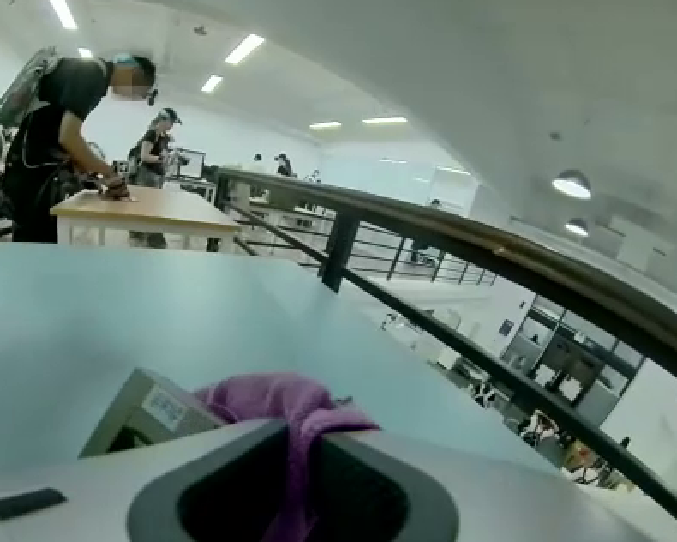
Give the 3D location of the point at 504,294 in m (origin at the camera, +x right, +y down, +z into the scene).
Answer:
(4.088, 0.505, 5.943)

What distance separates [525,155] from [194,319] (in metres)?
5.062

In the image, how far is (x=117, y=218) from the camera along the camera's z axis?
32.29 inches

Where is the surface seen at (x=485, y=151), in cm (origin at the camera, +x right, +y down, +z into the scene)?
(226.7, -181.4, 362.9)

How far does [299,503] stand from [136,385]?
4.46 inches

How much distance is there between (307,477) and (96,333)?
13.94 inches

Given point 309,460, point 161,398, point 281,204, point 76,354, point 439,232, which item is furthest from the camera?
point 281,204

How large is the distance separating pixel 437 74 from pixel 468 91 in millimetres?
505

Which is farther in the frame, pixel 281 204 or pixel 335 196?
pixel 281 204

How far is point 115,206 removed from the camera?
91.8cm

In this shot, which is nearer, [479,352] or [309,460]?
[309,460]

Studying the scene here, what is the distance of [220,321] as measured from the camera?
0.400 metres

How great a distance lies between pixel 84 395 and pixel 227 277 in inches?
16.27

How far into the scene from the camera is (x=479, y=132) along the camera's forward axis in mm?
3283

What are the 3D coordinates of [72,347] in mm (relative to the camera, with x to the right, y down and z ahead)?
(-326, 90, 213)

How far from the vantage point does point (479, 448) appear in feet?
0.987

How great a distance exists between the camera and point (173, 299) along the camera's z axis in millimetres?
404

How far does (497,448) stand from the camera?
12.15 inches

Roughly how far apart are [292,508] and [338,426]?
0.143 ft

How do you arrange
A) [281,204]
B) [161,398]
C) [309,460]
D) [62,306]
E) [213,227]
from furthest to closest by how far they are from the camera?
1. [281,204]
2. [213,227]
3. [62,306]
4. [161,398]
5. [309,460]

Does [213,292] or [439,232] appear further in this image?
[439,232]

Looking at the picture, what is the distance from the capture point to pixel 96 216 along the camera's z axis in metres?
0.769

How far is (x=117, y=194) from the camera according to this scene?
1.091 meters
